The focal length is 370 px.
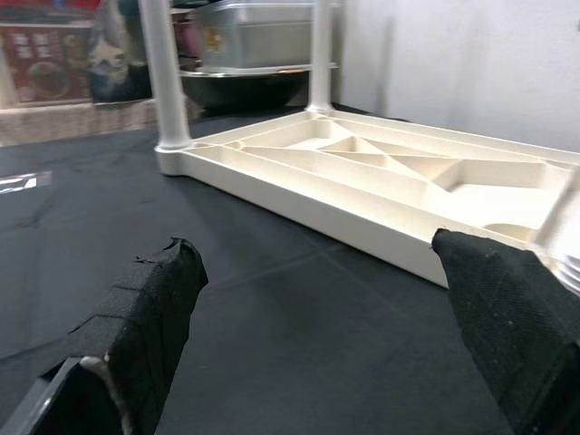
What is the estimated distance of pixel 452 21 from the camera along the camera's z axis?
650 millimetres

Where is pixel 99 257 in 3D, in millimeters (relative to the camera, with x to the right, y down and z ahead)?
(-177, 37, 338)

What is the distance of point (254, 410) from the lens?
0.202 meters

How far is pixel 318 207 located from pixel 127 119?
86.4cm

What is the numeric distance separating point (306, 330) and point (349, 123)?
0.470 m

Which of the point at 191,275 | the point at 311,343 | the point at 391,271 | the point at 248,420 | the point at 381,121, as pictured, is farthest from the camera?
the point at 381,121

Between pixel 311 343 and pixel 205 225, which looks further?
pixel 205 225

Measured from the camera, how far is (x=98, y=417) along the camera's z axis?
6.0cm

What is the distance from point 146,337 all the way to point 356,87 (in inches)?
34.94

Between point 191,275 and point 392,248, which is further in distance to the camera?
point 392,248

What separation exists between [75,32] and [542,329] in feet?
3.802

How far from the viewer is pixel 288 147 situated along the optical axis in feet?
2.019

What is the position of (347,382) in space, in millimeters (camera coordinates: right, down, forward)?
(32, 97, 217)

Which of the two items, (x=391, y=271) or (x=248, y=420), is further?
(x=391, y=271)

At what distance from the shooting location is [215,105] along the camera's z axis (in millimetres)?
875

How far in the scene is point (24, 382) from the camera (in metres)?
0.220

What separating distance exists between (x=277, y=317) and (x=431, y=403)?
11.2 centimetres

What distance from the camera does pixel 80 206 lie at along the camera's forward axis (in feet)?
1.420

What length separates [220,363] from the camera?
0.230 metres

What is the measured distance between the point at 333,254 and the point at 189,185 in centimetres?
24.1

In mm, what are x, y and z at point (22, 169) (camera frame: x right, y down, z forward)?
(-394, -69, 539)

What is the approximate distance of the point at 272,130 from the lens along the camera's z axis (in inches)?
25.49

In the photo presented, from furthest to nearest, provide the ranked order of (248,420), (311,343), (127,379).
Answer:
(311,343)
(248,420)
(127,379)
